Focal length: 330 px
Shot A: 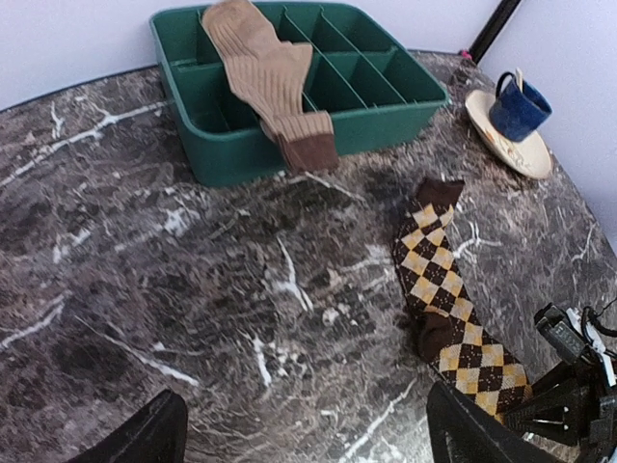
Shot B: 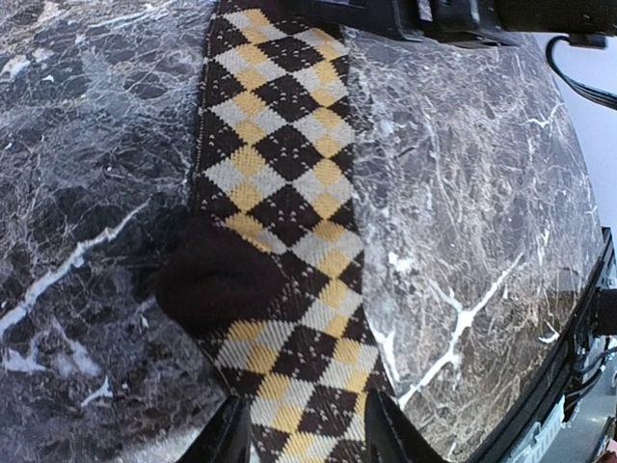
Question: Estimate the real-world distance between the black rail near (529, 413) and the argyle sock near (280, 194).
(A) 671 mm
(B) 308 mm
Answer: B

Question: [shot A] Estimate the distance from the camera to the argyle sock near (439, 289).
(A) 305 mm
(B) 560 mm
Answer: A

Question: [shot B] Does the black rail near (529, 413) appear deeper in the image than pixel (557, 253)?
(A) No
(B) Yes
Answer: A

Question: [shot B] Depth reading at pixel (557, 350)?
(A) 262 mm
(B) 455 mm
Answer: A

